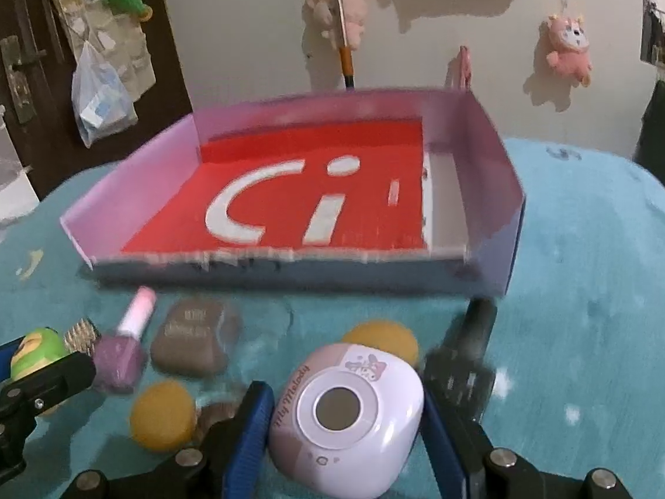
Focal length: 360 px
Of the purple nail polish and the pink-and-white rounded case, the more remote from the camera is the purple nail polish.
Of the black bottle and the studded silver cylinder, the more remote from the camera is the studded silver cylinder.
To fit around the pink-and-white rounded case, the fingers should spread 0.043 m.
